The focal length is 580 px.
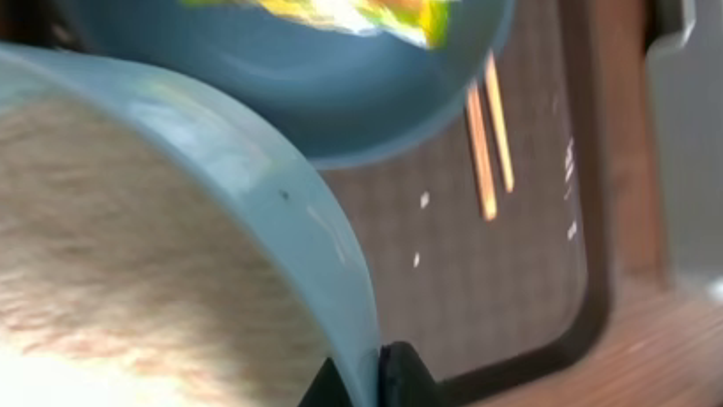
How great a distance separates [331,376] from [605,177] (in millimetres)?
315

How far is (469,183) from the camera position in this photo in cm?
31.6

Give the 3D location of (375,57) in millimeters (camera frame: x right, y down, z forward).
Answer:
(7, -73, 284)

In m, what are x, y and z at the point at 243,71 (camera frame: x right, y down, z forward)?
(-0.055, -0.061, 0.263)

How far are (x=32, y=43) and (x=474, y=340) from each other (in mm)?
262

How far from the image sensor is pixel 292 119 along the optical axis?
263 mm

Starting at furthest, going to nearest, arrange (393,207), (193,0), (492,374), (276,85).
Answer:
1. (492,374)
2. (393,207)
3. (276,85)
4. (193,0)

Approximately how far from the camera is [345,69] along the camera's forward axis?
11.05 inches

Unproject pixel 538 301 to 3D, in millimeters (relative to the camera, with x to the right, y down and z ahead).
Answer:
(104, 57, 340)

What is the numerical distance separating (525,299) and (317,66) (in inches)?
7.08

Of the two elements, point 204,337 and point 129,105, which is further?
point 204,337

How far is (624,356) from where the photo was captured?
14.73 inches

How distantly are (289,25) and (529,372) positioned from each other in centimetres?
23.7

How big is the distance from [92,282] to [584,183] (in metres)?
0.292

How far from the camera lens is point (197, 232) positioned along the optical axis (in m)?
0.125

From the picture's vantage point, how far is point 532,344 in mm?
341

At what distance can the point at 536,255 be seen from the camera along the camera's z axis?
1.106 ft

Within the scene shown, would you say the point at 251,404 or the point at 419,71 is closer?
the point at 251,404

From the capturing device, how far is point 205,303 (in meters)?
0.129

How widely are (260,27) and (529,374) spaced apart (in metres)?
0.245

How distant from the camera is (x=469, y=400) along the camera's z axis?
12.87 inches

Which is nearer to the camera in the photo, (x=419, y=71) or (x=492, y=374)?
(x=419, y=71)

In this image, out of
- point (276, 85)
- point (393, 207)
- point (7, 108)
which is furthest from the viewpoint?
point (393, 207)
